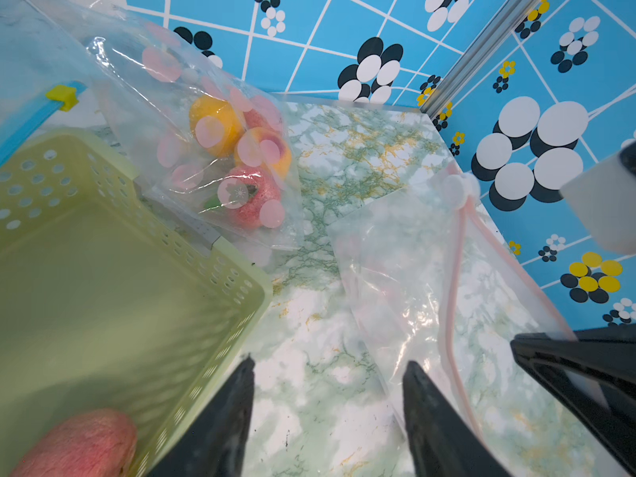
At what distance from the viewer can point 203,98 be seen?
0.235 m

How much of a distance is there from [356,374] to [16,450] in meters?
0.280

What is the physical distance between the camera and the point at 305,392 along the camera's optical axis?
0.287 metres

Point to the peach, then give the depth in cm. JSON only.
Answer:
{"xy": [83, 441], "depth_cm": 17.2}

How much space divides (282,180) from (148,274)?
160mm

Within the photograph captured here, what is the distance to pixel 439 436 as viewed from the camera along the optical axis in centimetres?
6.8

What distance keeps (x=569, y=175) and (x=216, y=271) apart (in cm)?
66.2

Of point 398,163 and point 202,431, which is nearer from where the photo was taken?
point 202,431

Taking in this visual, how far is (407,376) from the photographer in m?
0.092

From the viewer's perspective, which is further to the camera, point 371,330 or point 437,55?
point 437,55

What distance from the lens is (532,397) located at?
41.6cm

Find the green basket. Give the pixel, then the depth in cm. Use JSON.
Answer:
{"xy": [177, 244], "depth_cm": 25.9}

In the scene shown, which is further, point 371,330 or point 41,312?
point 371,330

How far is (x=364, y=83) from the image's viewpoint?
559 millimetres

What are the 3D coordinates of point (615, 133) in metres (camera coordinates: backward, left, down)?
(-0.447, -0.522, -0.172)

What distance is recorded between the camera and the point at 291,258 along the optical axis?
345 millimetres

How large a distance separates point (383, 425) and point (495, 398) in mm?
196

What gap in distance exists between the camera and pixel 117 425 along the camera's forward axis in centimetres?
18.9

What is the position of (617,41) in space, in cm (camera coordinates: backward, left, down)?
(-42.2, -50.6, -31.1)
